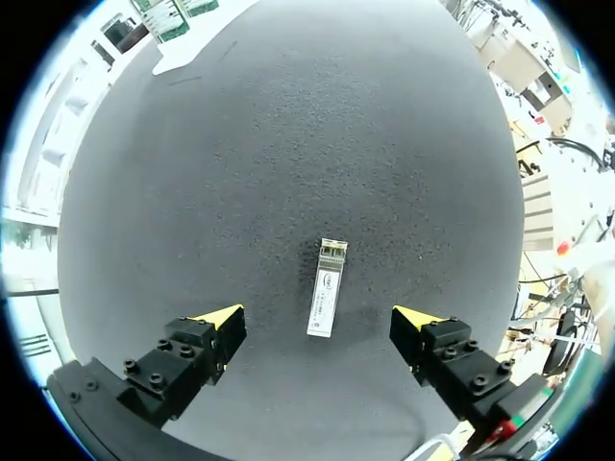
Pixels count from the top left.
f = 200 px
> From the camera, how far is the optical module near <327, 289>? Round it. Reply in plain English.
Depth: 11 centimetres.
> Would you say pixel <413, 265> sits under 20 centimetres away from the camera? Reply YES or NO.
YES
> What's the range from the camera to pixel <425, 233>? Round it. Reply in plain English.
Its depth is about 12 centimetres.
> What is the depth value of pixel <309, 102>? Round it. Reply in plain English.
Its depth is about 13 centimetres.
> What's the depth of pixel <227, 299> in this frame? Round it. Reply in plain English.
12 centimetres or so.
> How far away does pixel <308, 114> sit from the point where this was shot? Round it. Reply in plain English.
13 centimetres or so.
